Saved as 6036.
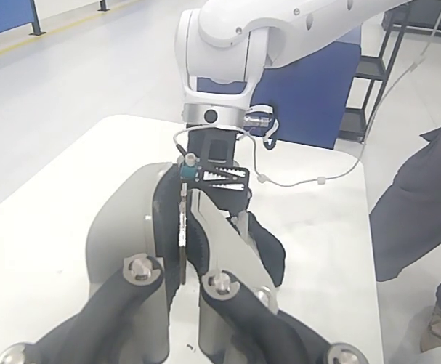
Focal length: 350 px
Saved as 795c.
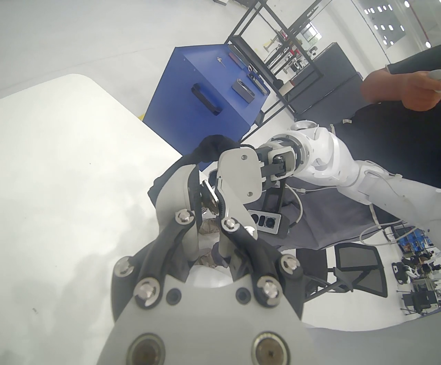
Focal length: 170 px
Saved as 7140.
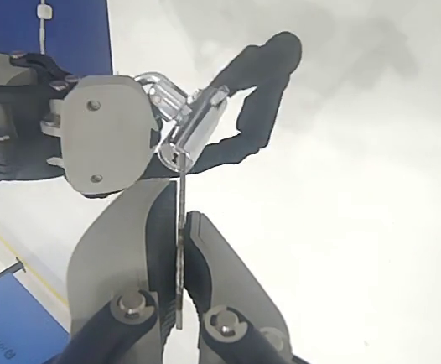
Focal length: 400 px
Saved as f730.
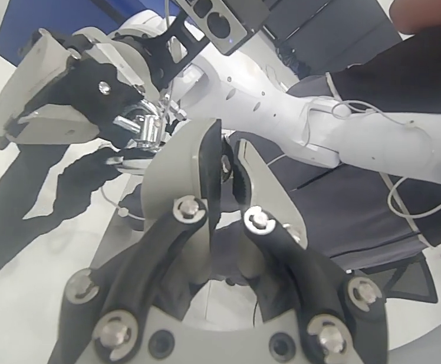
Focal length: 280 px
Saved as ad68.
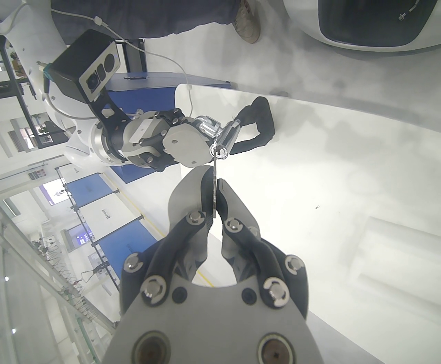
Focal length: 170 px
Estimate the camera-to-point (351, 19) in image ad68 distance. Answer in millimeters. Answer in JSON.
{"answer_mm": 448}

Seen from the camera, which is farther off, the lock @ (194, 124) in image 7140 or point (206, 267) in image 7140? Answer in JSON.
{"answer": "lock @ (194, 124) in image 7140"}

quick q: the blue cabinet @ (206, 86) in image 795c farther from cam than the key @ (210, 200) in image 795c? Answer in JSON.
{"answer": true}

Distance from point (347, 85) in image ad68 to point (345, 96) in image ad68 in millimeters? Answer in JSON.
{"answer_mm": 45}

